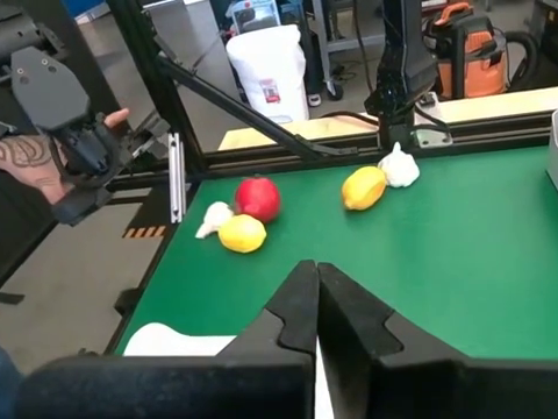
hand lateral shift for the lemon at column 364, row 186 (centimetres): 9.9 to the right
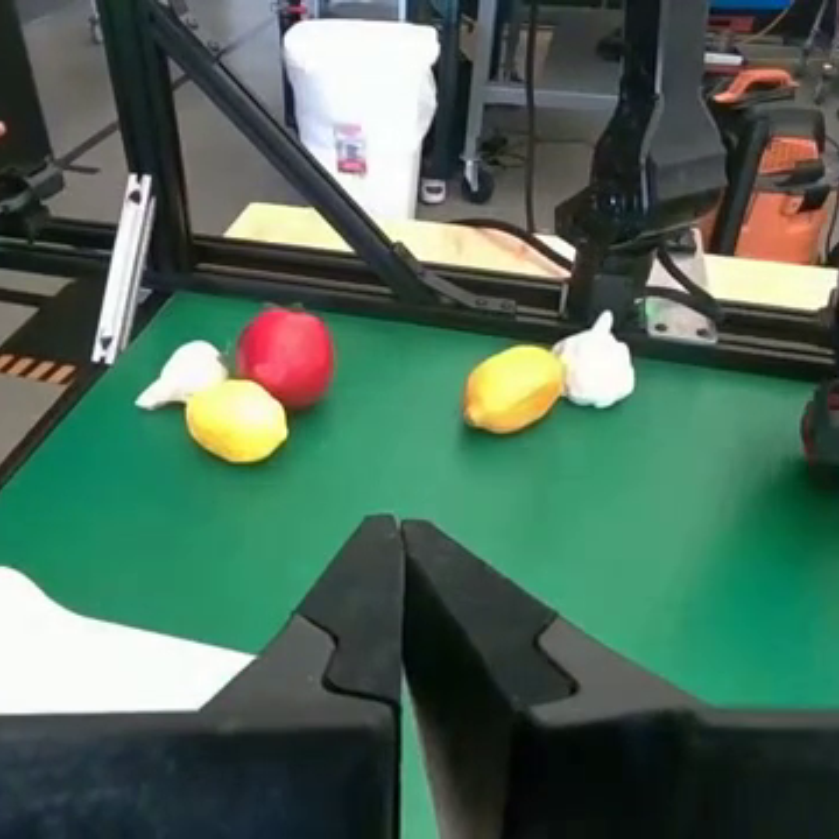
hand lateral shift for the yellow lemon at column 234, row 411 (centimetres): 7.0 to the left
